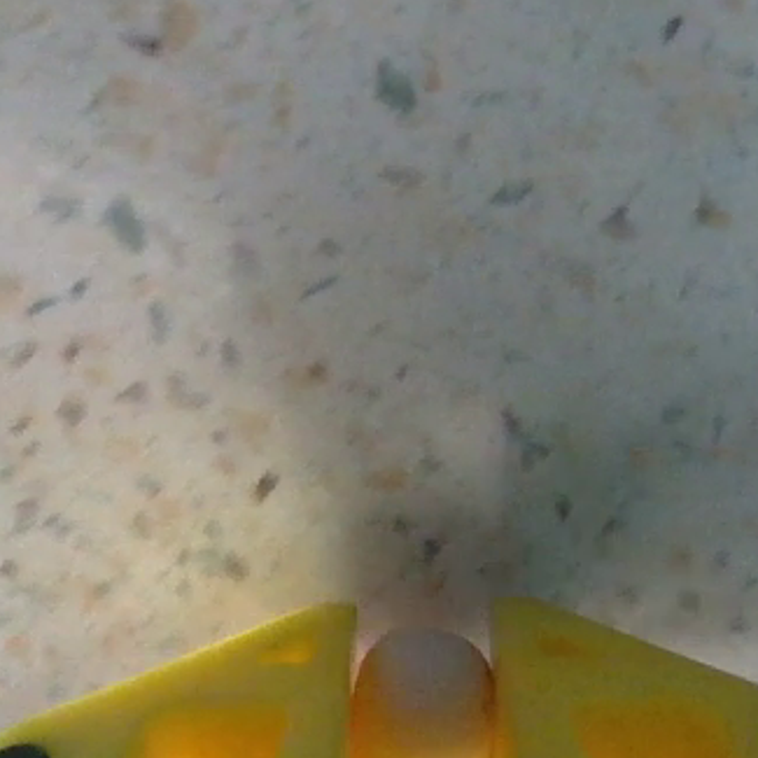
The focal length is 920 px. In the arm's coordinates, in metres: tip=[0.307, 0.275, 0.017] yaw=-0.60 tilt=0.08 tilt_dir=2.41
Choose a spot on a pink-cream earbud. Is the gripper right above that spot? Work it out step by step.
Pink-cream earbud: pixel (423, 724)
Going straight down, the gripper lands at: (422, 647)
Offset right in the picture ≈ 0.000 m
Offset up in the picture ≈ 0.000 m
Picture right, in the arm's axes = (cos(yaw), sin(yaw)) = (cos(-0.60), sin(-0.60)) = (0.825, -0.565)
Picture up, in the arm's axes = (-sin(yaw), cos(yaw)) = (0.565, 0.825)
Move = offset right × picture right + offset up × picture up = 0.000 × (0.825, -0.565) + 0.000 × (0.565, 0.825) = (0.000, 0.000) m
New position = tip + move = (0.307, 0.275) + (0.000, 0.000) = (0.307, 0.275) m
Length of the move = √(0.000² + 0.000²) = 0.000 m
Lined up (within 0.02 m)? 0.000 < 0.02, so yes
